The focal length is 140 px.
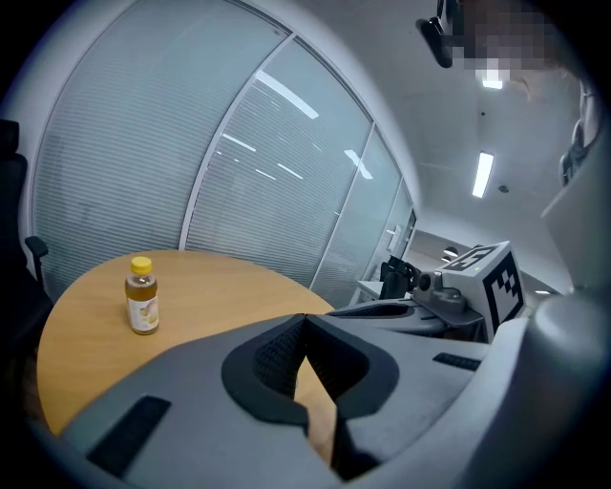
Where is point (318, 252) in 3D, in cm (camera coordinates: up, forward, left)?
(-6.2, 128.6, -12.7)

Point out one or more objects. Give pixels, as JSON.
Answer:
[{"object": "bottle", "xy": [142, 296]}]

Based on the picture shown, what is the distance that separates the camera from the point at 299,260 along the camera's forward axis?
1.18 metres

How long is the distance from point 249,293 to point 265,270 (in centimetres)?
29.5

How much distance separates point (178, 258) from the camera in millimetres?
538

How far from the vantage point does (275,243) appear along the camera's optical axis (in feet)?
3.26

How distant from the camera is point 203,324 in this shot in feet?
1.02

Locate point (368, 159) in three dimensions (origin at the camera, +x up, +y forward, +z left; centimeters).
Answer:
(87.8, 125.8, -65.4)

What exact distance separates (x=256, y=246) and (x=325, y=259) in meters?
0.69

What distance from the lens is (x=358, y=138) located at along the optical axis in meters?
1.09

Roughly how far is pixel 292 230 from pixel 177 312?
2.765 ft

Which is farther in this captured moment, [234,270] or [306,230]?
[306,230]

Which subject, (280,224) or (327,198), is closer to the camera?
(280,224)

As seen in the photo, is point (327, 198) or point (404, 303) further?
point (327, 198)

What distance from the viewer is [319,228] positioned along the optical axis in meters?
1.19

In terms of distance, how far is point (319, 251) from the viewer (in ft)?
4.22

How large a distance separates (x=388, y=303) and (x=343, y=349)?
113mm

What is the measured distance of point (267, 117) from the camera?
2.151ft
